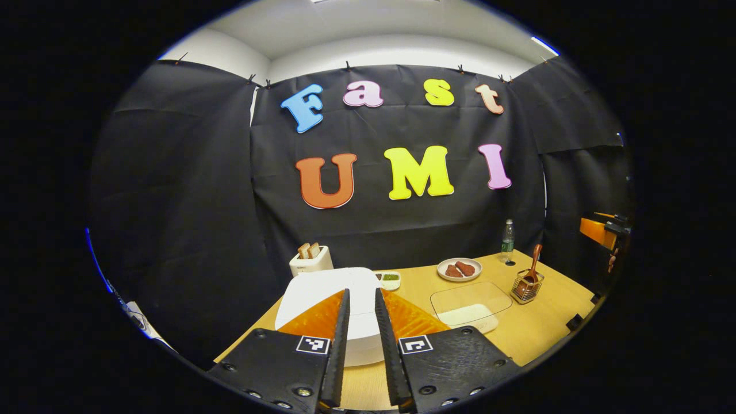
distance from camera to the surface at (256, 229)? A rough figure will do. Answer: 80 centimetres.
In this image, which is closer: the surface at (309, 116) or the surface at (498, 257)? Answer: The surface at (498, 257).
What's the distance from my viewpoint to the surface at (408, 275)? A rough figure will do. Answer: 71 centimetres.
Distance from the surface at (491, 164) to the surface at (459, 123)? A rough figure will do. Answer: 29 centimetres.
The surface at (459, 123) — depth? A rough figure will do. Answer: 76 centimetres.
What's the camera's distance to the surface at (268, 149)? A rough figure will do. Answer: 82 centimetres.
